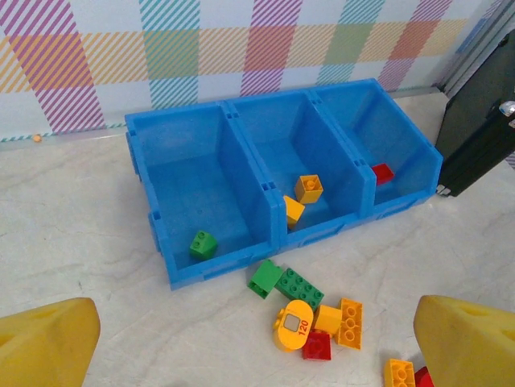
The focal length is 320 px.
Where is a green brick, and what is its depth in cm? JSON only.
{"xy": [292, 285], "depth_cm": 44.5}
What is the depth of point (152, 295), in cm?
42.6
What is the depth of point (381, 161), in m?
0.620
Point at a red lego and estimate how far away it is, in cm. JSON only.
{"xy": [317, 347], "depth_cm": 40.9}
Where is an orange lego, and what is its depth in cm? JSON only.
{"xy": [308, 187], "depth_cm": 52.1}
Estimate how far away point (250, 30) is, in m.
0.535
